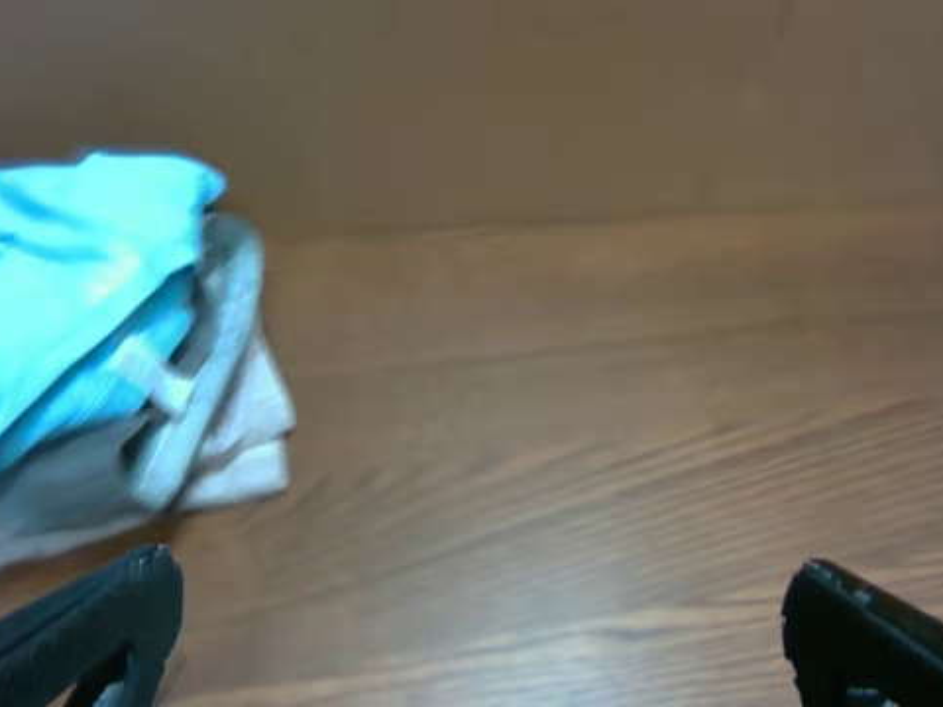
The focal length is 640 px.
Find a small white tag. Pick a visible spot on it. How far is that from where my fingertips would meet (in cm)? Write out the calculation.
Where the fingertips would meet: pixel (481, 580), depth: about 9.5 cm
Small white tag: pixel (167, 385), depth: about 36.0 cm
Forward = object depth - fingertip depth = 36.0 - 9.5 = 26.5 cm
Right of the fingertips: about -18.0 cm
Down from the fingertips: about -1.6 cm
Total distance = sqrt(forward^2 + right^2 + down^2) = sqrt(26.5^2 + (-18.0)^2 + (-1.6)^2) = 32.1 cm
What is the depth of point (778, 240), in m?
0.631
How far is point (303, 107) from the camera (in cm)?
48.0
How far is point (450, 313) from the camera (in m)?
0.528
